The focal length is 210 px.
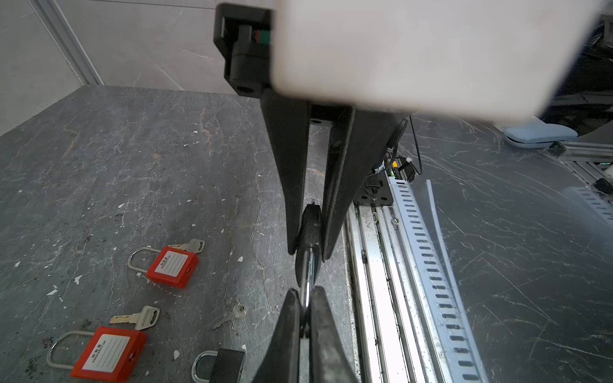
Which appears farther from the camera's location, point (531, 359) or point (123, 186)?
point (123, 186)

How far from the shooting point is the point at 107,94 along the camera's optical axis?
586 mm

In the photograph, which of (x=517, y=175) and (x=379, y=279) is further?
(x=517, y=175)

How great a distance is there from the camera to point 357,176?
97 millimetres

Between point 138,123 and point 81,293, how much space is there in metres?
0.372

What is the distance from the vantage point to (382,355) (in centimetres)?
24.5

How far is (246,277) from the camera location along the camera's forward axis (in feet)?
0.948

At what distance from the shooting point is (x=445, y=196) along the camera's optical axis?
40.3 centimetres

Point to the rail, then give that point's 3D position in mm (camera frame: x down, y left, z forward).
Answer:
(374,265), at (114, -100, 312)

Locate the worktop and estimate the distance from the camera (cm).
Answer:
(132,149), 44.6 cm

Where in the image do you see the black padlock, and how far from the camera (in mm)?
(310,225), 115 mm

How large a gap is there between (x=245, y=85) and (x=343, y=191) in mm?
61

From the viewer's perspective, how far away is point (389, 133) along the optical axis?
91 mm

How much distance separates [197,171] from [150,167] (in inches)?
3.60

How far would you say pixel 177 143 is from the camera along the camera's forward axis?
466 millimetres

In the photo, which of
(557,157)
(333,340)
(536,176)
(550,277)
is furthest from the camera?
(557,157)

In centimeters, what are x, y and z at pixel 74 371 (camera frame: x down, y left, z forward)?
(17.0, 22.1, 20.6)

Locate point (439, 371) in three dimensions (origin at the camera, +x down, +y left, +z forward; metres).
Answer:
(0.195, -0.146, 0.235)

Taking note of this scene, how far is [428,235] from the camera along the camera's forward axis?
0.346 m

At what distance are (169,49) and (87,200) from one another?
0.457m

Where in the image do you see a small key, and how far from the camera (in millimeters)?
(234, 311), 261 millimeters
